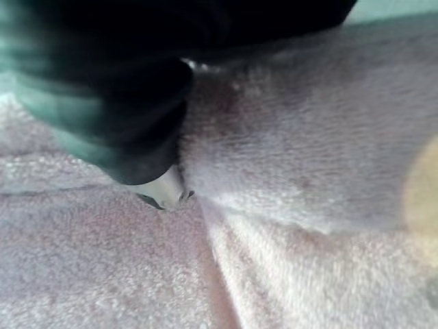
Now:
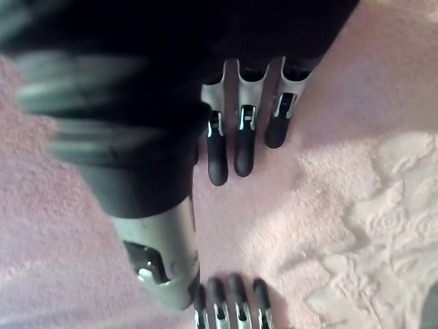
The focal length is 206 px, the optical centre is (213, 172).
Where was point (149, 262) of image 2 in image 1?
on the gripper
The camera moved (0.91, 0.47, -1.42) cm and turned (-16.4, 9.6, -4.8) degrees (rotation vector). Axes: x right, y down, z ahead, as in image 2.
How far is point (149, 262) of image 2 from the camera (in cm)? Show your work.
Same point in image 1: it moves with the camera, so can't triangulate
Depth by eye ≈ 6.2 cm
